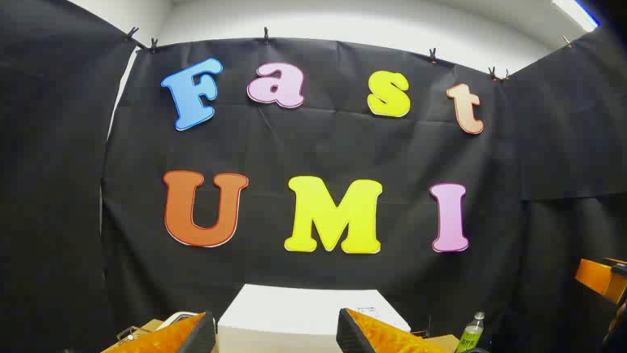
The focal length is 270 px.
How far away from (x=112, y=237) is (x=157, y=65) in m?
0.902

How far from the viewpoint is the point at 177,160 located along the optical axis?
2.943 feet

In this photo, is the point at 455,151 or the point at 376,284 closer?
the point at 376,284

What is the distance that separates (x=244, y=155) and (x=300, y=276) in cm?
54.7

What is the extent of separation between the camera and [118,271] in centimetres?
75.1

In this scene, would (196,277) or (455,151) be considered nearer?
(196,277)

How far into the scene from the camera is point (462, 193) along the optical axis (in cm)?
97.5

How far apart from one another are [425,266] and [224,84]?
1.165 m

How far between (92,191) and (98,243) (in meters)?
0.237

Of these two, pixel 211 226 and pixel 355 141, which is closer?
pixel 211 226

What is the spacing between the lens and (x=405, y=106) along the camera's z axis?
1059 mm

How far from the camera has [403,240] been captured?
3.043ft

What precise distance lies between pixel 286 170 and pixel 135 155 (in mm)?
618

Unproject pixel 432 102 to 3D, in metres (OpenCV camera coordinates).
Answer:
(0.550, -0.390, 1.069)

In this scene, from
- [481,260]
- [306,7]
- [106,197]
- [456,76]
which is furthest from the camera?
[306,7]

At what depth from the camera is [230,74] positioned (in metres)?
1.000

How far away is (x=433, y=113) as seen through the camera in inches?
41.52

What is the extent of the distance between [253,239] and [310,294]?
0.318m

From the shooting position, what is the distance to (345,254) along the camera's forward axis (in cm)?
90.9

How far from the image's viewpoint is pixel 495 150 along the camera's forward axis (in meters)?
1.027

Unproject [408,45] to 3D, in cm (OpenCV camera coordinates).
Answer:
(55.4, -84.0, 123.0)

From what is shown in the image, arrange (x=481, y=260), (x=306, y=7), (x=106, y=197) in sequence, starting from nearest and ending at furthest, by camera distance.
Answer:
1. (x=106, y=197)
2. (x=481, y=260)
3. (x=306, y=7)

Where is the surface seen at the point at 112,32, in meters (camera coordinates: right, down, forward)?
(-0.856, -0.790, 0.729)
